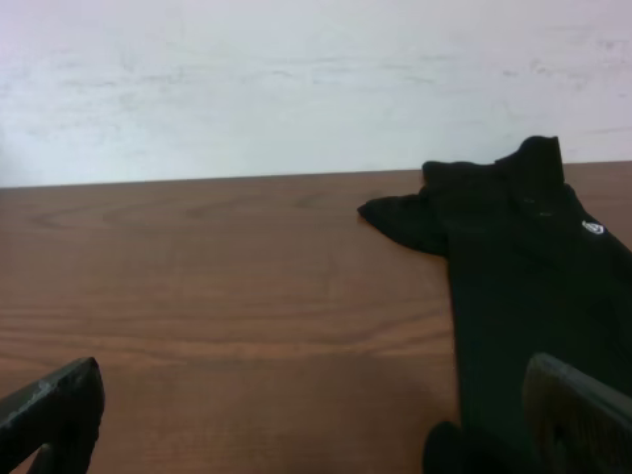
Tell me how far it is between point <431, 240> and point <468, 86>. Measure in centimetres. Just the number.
24.7
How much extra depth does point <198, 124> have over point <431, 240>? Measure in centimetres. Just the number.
13.8
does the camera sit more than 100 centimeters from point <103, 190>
no
